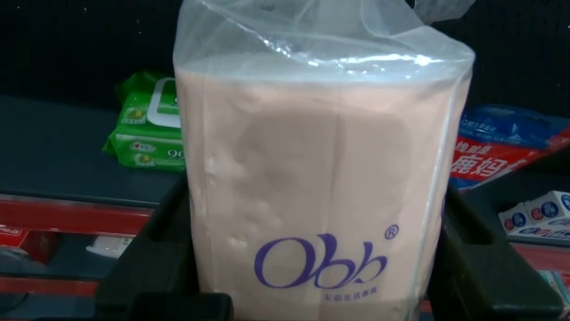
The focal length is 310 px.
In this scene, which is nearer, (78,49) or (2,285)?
(78,49)

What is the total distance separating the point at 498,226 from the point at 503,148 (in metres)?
0.188

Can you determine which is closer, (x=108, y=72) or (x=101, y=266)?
(x=108, y=72)

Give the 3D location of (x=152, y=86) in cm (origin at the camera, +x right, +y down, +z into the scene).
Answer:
(-16.1, -9.0, 36.8)

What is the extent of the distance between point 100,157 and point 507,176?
2.108 feet

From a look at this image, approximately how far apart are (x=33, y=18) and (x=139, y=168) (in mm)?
197

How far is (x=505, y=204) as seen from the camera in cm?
50.0

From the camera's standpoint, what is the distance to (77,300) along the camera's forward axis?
3.144ft

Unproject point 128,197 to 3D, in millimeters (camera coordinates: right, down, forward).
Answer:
(-186, 44, 359)

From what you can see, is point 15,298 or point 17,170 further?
point 15,298

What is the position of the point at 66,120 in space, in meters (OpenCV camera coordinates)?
(-0.288, -0.053, 0.396)

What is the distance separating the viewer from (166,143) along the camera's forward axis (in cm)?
34.3

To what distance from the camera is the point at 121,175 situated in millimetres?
371

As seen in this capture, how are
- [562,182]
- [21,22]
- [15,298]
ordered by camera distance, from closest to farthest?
[21,22] → [562,182] → [15,298]

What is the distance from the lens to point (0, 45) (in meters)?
0.352

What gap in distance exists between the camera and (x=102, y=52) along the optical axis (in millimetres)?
362

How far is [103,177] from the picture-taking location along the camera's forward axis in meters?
0.366

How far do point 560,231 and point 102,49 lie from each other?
26.37 inches

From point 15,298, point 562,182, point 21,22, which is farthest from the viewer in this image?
point 15,298

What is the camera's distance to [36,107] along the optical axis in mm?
396

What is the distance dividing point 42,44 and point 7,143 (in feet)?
0.413

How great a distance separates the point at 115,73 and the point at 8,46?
0.114 meters

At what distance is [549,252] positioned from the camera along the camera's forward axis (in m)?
0.468
